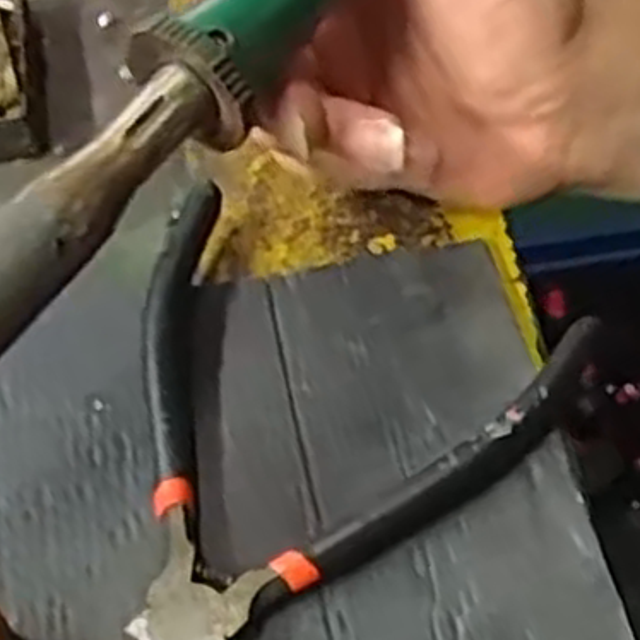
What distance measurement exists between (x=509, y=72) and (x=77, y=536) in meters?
0.161

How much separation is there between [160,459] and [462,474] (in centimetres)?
7.6

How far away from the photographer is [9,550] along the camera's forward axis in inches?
11.38

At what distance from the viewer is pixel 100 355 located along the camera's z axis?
321 millimetres

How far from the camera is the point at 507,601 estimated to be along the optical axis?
0.885 feet

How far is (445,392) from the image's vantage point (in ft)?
0.997

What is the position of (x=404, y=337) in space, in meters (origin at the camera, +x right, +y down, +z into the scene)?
(0.023, 0.005, 0.314)

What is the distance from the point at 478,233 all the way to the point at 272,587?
0.128 m

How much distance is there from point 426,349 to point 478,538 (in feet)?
0.181

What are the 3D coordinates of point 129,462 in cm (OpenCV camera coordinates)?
(-4.8, 3.6, 30.3)

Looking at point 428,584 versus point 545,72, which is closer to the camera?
point 428,584

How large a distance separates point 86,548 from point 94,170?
3.59 inches

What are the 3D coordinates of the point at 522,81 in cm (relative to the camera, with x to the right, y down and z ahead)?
(5.4, -6.3, 31.1)

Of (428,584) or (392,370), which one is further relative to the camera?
(392,370)

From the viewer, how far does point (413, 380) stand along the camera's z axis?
30.6 centimetres

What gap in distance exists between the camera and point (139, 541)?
286mm

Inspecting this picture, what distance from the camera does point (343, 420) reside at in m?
0.304

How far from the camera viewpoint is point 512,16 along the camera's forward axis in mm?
301

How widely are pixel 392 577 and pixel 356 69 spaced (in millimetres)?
146

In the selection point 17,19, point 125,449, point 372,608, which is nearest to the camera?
point 372,608

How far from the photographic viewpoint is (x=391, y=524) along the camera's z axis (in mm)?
278

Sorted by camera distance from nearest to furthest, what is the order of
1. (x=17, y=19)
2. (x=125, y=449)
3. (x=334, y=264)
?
(x=125, y=449)
(x=334, y=264)
(x=17, y=19)
